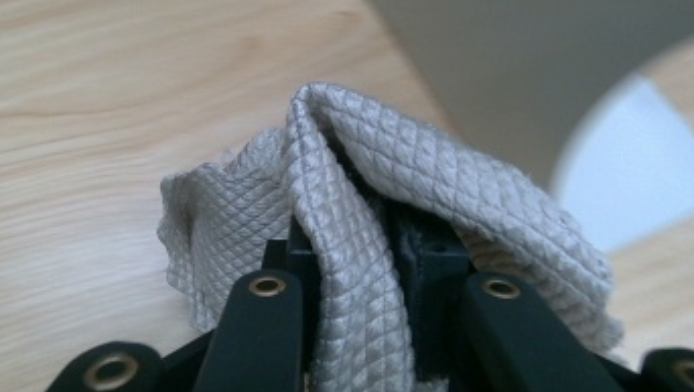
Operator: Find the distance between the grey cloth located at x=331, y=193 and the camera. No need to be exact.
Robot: about 3 in
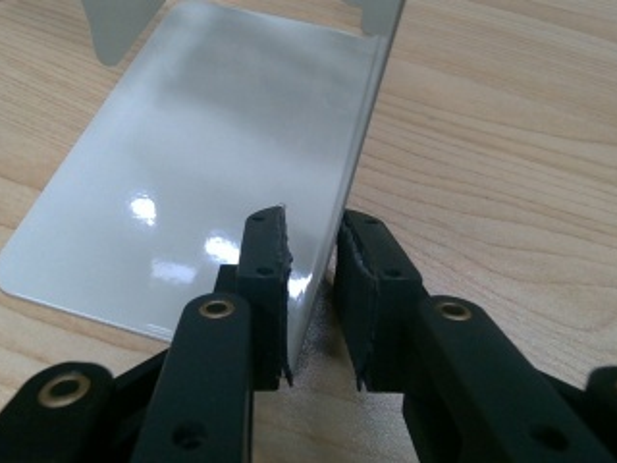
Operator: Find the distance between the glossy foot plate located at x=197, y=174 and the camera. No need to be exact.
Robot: about 5 in
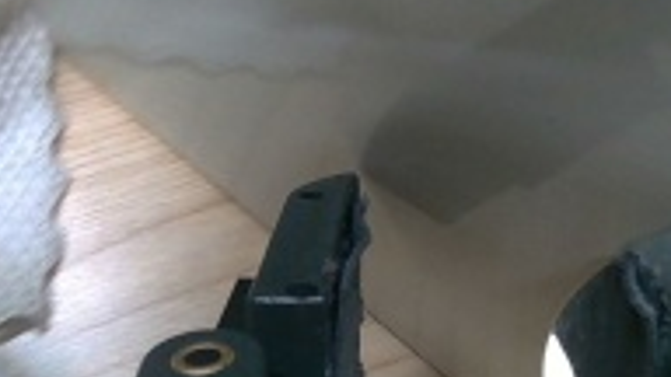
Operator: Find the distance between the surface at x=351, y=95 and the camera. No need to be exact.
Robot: about 3 in
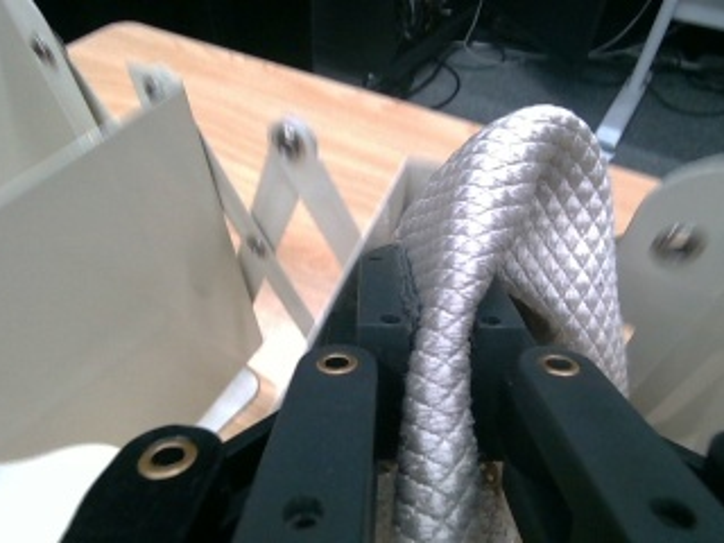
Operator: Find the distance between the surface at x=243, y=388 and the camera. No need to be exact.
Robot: about 10 in
